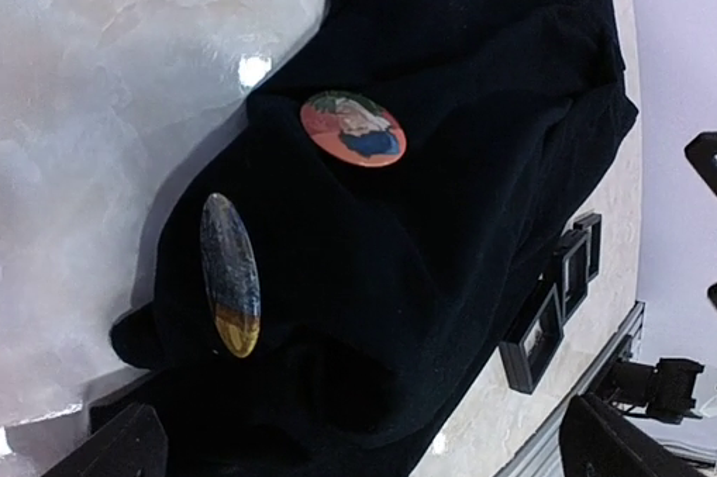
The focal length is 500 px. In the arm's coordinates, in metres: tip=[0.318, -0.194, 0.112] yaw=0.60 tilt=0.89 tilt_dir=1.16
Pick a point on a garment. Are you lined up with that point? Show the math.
Garment: at (445, 20)
Where the gripper would land if lowered straight down: (165, 332)
Error right in the image ≈ 0.158 m
Error up in the image ≈ 0.139 m
Image right, in the arm's axes = (cos(yaw), sin(yaw)) = (cos(0.60), sin(0.60)) = (0.825, 0.565)
Image up, in the arm's axes = (-sin(yaw), cos(yaw)) = (-0.565, 0.825)
Move = error right × image right + error up × image up = 0.158 × (0.825, 0.565) + 0.139 × (-0.565, 0.825) = (0.052, 0.204) m
New position = tip + move = (0.318, -0.194) + (0.052, 0.204) = (0.370, 0.010) m
Length of the move = √(0.052² + 0.204²) = 0.211 m
Lined up (within 0.02 m)? 0.211 ≥ 0.02, so no
